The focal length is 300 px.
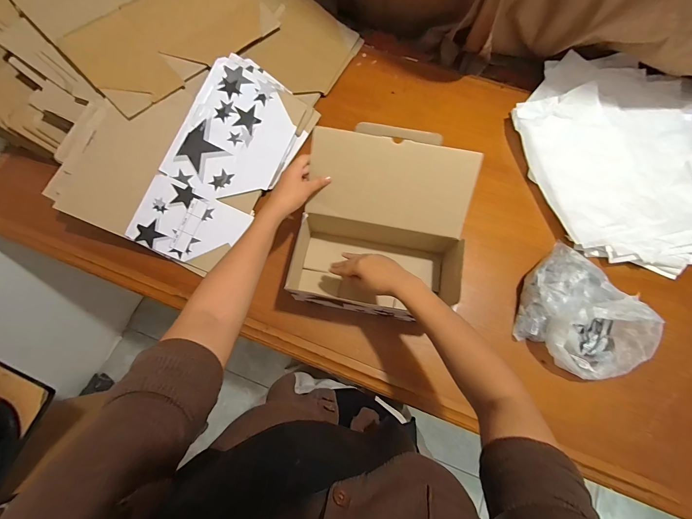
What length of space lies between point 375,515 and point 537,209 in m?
0.67

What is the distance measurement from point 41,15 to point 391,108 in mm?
723

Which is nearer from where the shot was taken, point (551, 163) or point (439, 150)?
point (439, 150)

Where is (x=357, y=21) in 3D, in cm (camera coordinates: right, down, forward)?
(3.7, -76.7, 98.3)

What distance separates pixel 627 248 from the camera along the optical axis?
59.4 cm

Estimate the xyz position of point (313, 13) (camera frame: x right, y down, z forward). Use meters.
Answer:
(-0.081, -0.601, 0.746)

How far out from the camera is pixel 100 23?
565 millimetres

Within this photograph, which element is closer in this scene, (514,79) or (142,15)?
(142,15)

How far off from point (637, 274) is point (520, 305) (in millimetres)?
276

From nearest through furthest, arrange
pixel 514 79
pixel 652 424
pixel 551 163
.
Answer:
pixel 652 424 → pixel 551 163 → pixel 514 79

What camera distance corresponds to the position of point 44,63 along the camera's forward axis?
0.58 meters

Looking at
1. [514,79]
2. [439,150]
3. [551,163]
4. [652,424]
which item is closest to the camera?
[439,150]

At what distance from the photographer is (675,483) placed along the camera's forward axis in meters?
0.51

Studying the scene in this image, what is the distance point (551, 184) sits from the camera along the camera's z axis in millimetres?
657

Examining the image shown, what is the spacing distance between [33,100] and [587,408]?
122.2cm

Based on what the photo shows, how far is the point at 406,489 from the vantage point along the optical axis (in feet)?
0.76

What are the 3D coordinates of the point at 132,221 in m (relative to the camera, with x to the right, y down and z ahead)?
(-0.413, -0.073, 0.588)

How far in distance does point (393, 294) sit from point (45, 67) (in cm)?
77.6

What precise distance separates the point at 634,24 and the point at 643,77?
0.19m

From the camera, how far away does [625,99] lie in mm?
698

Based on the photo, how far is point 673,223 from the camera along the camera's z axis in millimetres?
608

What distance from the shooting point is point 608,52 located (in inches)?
27.85

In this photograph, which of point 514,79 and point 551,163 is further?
point 514,79
